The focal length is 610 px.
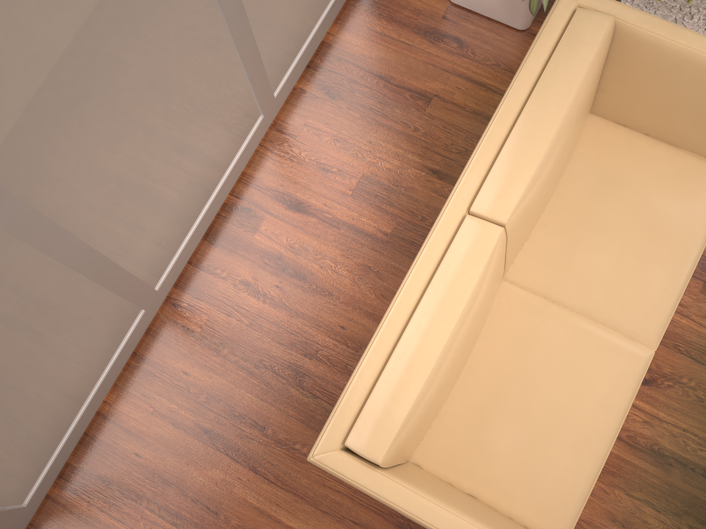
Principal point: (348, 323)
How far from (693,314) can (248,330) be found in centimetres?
189

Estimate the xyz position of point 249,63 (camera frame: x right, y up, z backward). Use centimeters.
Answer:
(-39, 103, -241)

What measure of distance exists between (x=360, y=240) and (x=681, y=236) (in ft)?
4.14

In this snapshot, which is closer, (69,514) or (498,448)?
(498,448)

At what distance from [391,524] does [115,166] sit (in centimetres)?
169

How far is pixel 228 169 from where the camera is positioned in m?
2.69

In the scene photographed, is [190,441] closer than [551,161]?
No

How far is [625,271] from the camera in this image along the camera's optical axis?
85.9 inches

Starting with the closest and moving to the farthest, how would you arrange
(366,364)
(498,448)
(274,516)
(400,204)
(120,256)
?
(366,364)
(498,448)
(120,256)
(274,516)
(400,204)

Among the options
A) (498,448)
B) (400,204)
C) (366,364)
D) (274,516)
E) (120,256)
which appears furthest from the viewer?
(400,204)

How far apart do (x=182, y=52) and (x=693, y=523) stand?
2.56 m

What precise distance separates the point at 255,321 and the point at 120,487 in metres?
0.90

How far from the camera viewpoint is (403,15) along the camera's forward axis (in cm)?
294

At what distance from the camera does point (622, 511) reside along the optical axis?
2.41 metres

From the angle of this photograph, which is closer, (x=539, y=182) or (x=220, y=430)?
(x=539, y=182)

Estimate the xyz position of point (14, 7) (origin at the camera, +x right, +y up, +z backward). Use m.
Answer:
(-0.76, 0.72, -1.38)

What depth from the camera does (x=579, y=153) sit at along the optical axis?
2.31 meters

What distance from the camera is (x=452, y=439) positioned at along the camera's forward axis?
2.12 metres

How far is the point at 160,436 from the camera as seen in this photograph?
261 cm

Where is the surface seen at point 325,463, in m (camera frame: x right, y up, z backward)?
(-0.07, -0.41, -1.76)

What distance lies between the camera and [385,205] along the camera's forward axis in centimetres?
275

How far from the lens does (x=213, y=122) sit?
239 centimetres

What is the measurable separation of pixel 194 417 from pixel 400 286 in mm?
1236
